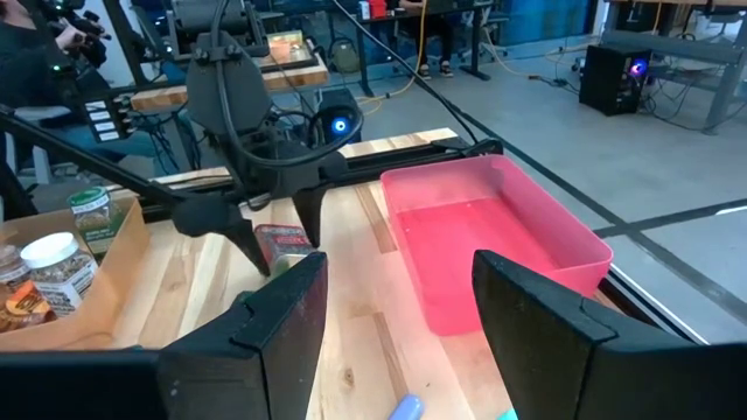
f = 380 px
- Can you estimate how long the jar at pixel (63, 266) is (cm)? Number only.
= 7.6
